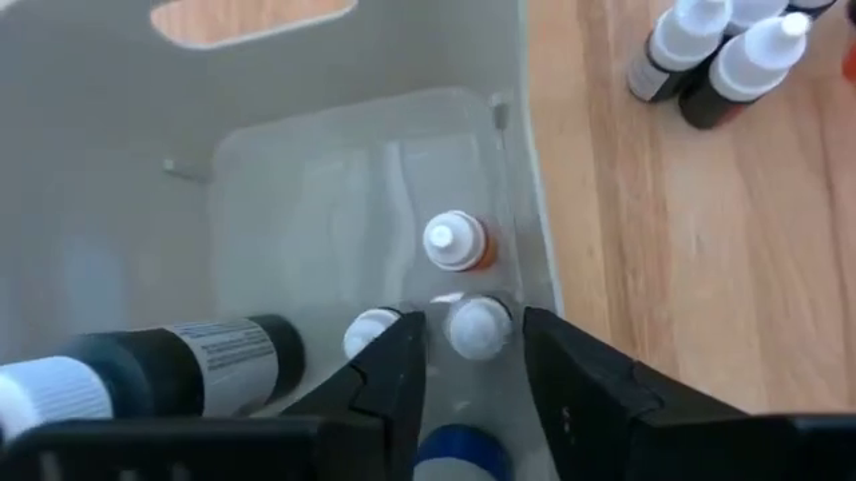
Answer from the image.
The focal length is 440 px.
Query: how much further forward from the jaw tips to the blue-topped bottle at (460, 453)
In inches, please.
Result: Approx. 0.3in.
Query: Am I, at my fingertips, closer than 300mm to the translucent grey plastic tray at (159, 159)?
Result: yes
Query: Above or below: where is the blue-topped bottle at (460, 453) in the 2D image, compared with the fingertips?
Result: The blue-topped bottle at (460, 453) appears below the fingertips in the 2D image.
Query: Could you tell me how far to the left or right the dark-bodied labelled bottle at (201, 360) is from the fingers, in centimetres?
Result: I'd say 7.0cm to the left.
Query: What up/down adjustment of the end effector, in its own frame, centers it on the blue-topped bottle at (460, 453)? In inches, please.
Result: Move the gripper 2.0in down.
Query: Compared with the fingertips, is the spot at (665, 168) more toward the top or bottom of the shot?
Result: The spot at (665, 168) is nearer the top of the shot than the fingertips.
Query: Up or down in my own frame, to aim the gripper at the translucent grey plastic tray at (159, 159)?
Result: Shift up.
